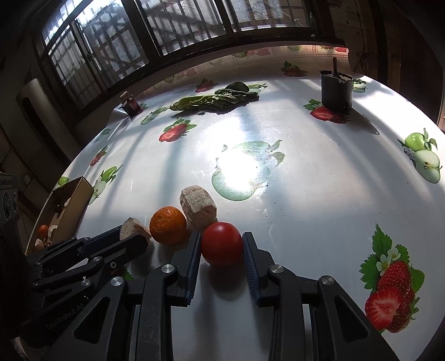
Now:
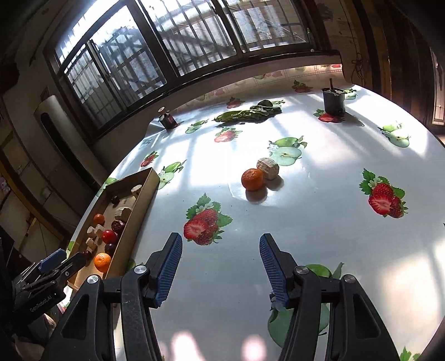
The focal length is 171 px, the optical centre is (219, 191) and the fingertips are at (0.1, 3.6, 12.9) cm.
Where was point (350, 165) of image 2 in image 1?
[354, 217]
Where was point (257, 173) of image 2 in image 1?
[170, 223]
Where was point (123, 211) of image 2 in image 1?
[53, 232]
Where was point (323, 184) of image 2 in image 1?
[291, 258]
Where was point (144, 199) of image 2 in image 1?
[71, 217]
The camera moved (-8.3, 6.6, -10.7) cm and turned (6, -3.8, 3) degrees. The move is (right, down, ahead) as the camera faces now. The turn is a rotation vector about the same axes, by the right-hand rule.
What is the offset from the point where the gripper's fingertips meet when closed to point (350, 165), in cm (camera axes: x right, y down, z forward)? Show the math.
Match in image 1: (354, 217)
Lens distortion: too large to triangulate
Depth by eye ~ 20.6 cm
Right of the camera ~ 20.4 cm
Down from the camera ~ -4.1 cm
From the fingertips = (right, down, depth) - fingertips = (20.4, -4.1, 20.6) - (0.1, 3.6, 12.9) = (20.3, -7.7, 7.7) cm
Would the fingertips close on that exact spot? no
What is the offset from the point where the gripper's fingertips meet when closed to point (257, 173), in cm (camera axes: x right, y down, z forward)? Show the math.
Match in image 1: (170, 223)
Lens distortion: small
With the camera's turn undone = (170, 223) rotated by (-6, 3.8, -3) degrees = (183, 244)
Shift in x = 183 - 257 = -74 px
Pixels from centre = 183 - 219 = -36 px
Depth = (focal length * move right - pixels from centre * move ahead) / shift = (171 * (-8.3) - (-36) * (-10.7)) / (-74) = (-1419.3 - 385.2) / (-74) = -1804.5 / (-74) = 24.4 cm
Right of the camera = (x - centre x) * depth / focal length = (257 - 219) * 24.4 / 171 = 5.4 cm
Down from the camera = (y - centre y) * depth / focal length = (173 - 191) * 24.4 / 171 = -2.6 cm
From the fingertips = (right, down, depth) - fingertips = (5.4, -2.6, 24.4) - (0.1, 3.6, 12.9) = (5.3, -6.2, 11.5) cm
Would the fingertips close on that exact spot? no
